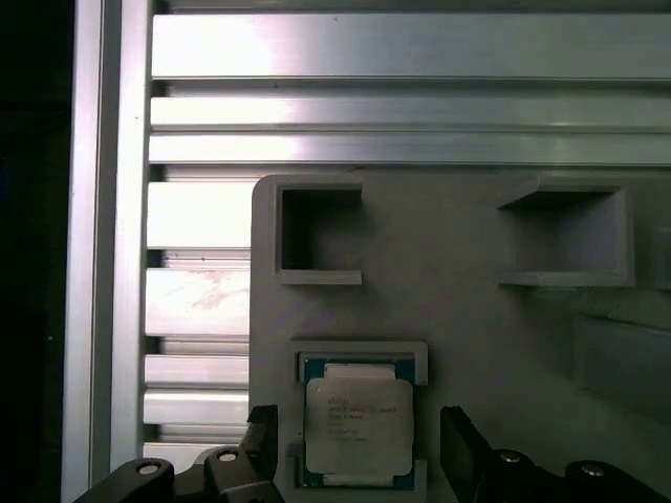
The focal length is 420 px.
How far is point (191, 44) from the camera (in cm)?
19.5
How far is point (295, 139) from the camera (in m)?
0.193
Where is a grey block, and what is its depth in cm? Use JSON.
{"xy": [571, 224], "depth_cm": 17.0}
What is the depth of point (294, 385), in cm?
17.7
